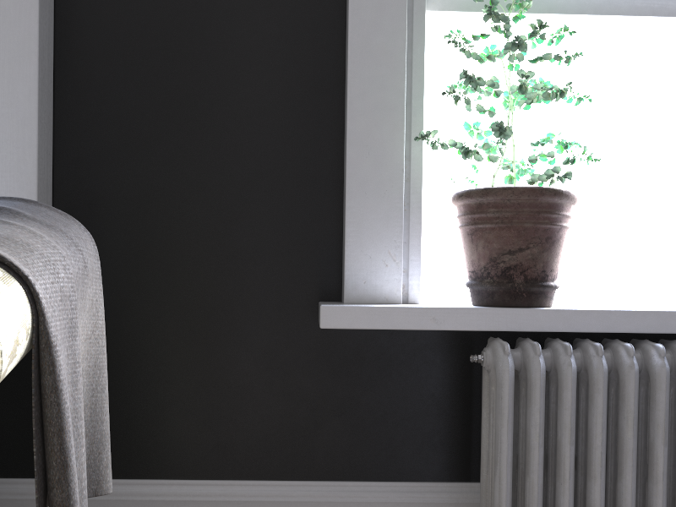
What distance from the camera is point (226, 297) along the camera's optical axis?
241 centimetres

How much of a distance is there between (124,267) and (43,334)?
1.36 m

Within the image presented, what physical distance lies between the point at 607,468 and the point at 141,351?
1.47m

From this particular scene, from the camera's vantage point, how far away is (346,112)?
2313mm

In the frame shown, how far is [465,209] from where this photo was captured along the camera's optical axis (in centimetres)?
223

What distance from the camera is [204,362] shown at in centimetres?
240

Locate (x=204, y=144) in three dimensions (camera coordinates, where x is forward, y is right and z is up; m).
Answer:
(2.43, -0.43, 0.35)

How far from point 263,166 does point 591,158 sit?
39.4 inches

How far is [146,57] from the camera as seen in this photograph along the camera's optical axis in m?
2.43

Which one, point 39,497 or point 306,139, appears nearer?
point 39,497

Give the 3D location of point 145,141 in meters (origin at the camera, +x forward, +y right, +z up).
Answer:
(2.42, -0.62, 0.36)

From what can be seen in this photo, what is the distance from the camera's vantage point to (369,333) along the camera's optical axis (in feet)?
7.96

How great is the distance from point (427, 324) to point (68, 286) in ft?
3.86

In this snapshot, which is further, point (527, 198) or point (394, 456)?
point (394, 456)

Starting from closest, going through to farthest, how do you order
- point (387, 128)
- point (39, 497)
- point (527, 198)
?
point (39, 497) → point (527, 198) → point (387, 128)

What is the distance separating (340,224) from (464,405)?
28.2 inches

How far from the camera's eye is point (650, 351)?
2128 millimetres

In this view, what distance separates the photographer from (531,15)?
8.00 ft

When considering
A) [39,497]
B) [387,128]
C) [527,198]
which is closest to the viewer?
[39,497]

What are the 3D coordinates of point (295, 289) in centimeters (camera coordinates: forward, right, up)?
(242, -14, -12)

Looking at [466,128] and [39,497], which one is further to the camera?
[466,128]

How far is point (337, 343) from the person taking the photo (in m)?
2.42

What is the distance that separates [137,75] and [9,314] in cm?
158
